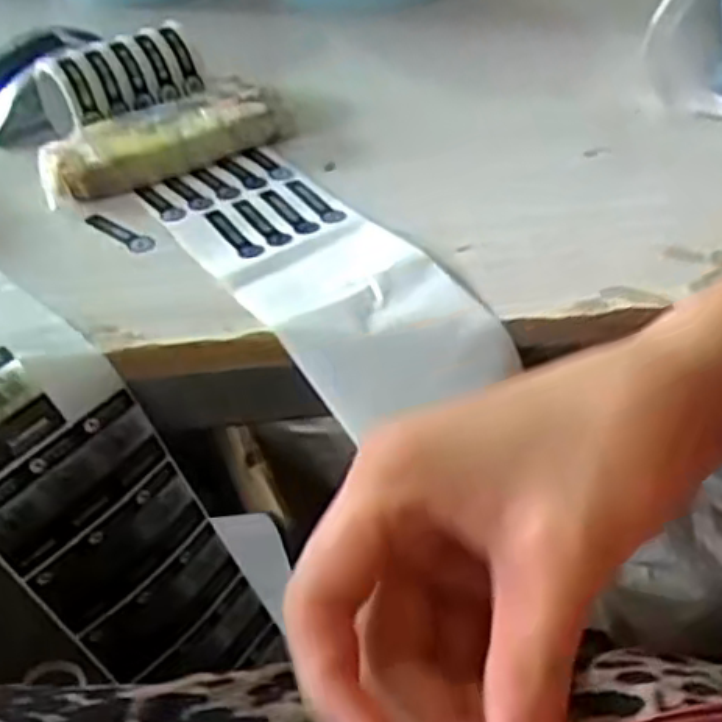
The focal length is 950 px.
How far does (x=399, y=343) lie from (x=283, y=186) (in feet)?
0.508

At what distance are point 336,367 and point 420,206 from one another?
0.429 feet

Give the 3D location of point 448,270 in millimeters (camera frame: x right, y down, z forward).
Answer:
(47, -48, 510)

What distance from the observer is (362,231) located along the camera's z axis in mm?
541

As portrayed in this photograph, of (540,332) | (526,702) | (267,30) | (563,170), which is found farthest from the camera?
(267,30)

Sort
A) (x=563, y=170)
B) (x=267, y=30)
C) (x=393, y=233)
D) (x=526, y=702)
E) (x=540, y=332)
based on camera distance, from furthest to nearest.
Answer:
(x=267, y=30) > (x=563, y=170) > (x=393, y=233) > (x=540, y=332) > (x=526, y=702)

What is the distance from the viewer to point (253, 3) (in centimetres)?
79.1

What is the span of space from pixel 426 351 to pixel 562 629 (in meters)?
0.268

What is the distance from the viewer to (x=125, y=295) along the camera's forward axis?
50.8cm

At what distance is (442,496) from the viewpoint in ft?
0.795

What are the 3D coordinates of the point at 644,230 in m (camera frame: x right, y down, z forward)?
(0.161, -0.074, 0.545)

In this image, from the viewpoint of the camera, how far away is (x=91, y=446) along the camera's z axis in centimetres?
47.2

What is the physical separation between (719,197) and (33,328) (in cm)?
40.1

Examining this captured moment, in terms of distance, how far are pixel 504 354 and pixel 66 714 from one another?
0.886ft

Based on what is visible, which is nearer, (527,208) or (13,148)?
(527,208)

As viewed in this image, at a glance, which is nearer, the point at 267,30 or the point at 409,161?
the point at 409,161

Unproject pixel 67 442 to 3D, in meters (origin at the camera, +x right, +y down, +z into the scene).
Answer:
(-0.145, 0.040, 0.464)

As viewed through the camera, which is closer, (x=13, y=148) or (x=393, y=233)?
(x=393, y=233)

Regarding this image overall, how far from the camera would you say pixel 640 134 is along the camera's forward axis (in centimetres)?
62.2

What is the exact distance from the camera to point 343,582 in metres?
0.239

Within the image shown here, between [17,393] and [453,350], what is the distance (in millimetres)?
217

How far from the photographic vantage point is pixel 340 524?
9.51 inches

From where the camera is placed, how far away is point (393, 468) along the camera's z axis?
0.811 feet
